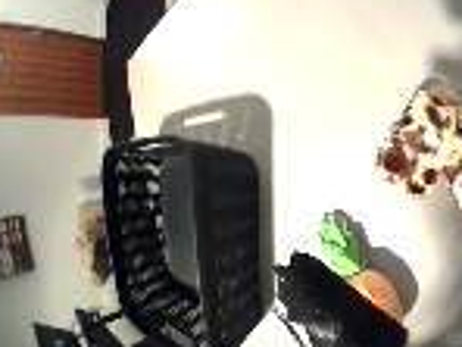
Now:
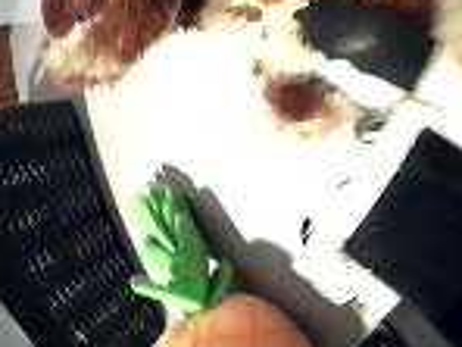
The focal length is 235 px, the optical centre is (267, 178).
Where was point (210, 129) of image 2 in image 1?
[370, 197]
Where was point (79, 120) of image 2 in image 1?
[256, 169]
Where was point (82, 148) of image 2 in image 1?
[256, 187]
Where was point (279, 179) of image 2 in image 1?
[395, 220]
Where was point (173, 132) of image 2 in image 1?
[348, 195]
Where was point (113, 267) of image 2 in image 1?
[252, 266]
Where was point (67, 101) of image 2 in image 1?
[248, 154]
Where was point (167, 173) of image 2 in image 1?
[335, 212]
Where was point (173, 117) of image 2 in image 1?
[350, 188]
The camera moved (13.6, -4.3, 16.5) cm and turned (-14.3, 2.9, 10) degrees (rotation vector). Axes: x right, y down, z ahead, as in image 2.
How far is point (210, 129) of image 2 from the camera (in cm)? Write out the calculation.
In image 1: (370, 197)
Lens distortion: too large to triangulate
Depth by eye: about 11.0 cm
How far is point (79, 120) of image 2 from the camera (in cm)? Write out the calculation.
In image 1: (256, 169)
Lens distortion: too large to triangulate
Depth by eye: about 18.5 cm
